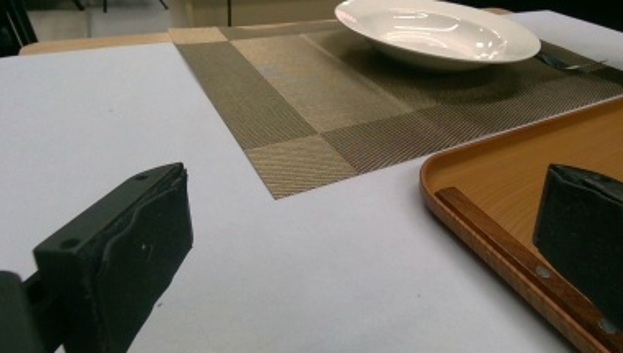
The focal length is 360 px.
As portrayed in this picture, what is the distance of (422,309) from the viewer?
0.150 metres

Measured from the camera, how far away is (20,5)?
3.718ft

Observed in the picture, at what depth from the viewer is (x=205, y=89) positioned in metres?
0.295

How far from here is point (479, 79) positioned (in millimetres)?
351

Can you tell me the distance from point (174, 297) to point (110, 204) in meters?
0.093

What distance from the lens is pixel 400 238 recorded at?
0.592 ft

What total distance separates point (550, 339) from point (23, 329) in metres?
0.171

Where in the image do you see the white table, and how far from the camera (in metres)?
(140, 138), 0.236 metres

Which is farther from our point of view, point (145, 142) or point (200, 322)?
point (145, 142)

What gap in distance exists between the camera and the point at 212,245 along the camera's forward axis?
17.3 cm

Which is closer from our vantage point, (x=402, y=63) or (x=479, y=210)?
(x=479, y=210)

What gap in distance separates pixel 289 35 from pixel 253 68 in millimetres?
107

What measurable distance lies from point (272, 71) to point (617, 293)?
0.305 metres

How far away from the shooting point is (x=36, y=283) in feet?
0.196

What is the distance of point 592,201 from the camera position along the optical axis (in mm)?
73

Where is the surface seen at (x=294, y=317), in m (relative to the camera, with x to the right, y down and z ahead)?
(-0.007, 0.057, 0.146)

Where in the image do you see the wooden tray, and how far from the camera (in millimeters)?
(510,179), 219 millimeters

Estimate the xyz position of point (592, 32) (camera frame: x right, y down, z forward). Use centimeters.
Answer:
(43.9, -22.6, 53.2)

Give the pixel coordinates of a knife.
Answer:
[533,275]

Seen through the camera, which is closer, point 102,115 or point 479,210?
point 479,210
